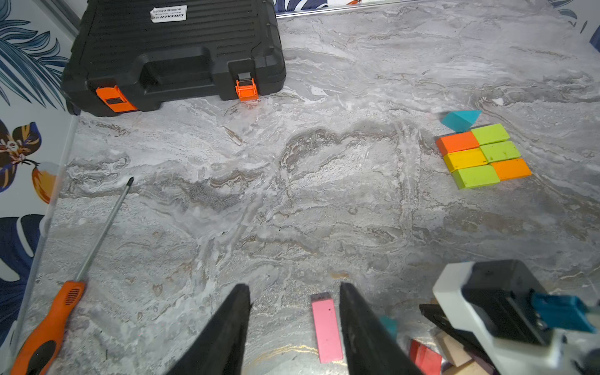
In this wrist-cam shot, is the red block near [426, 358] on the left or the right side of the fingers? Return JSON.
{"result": "right"}
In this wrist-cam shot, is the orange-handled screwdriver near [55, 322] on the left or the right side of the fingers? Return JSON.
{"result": "left"}
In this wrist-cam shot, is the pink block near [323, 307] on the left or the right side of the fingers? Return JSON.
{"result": "right"}
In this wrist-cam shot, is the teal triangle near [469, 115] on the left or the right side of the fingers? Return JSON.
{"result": "right"}
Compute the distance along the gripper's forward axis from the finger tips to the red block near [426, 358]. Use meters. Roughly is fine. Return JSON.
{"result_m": 0.07}
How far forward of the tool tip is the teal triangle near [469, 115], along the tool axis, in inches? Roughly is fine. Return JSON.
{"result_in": 13}
